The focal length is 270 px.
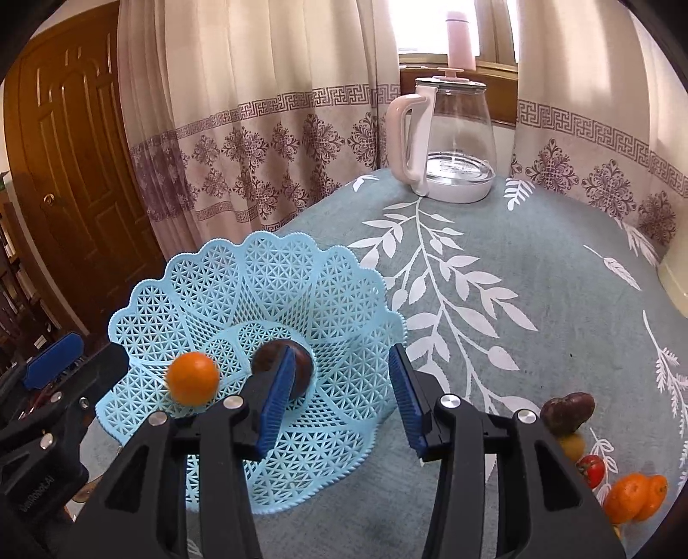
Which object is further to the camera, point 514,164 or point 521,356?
point 514,164

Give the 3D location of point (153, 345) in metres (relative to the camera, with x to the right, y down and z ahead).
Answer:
(-0.153, 0.051, 0.172)

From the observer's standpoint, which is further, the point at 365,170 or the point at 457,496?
the point at 365,170

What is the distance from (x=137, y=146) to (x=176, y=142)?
24.1cm

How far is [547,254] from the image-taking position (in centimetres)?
24.9

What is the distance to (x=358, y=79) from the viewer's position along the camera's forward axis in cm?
46.2

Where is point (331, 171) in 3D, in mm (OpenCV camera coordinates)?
(-26, -296, 658)

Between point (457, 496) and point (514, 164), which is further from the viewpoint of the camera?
point (514, 164)

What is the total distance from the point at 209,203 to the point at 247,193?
0.873 feet

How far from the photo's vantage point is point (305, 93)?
0.558 m

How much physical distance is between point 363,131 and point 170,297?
1.759 feet

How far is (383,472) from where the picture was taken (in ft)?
0.424

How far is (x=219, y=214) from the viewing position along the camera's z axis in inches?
43.48

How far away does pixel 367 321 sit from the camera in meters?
0.183

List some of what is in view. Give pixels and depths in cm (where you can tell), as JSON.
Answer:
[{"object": "round orange fruit", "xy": [192, 377], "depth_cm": 14.4}, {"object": "dark brown round fruit", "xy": [269, 355]}, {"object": "pink handle", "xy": [396, 136], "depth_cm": 30.6}, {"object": "leaf-patterned teal tablecloth", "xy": [538, 267], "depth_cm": 23.8}, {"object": "scalloped light-blue plastic lattice basket", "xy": [301, 297], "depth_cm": 22.6}]

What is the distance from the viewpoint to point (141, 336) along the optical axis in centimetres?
16.6

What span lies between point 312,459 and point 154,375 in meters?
0.136

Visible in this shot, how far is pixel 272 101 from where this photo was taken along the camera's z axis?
589 mm
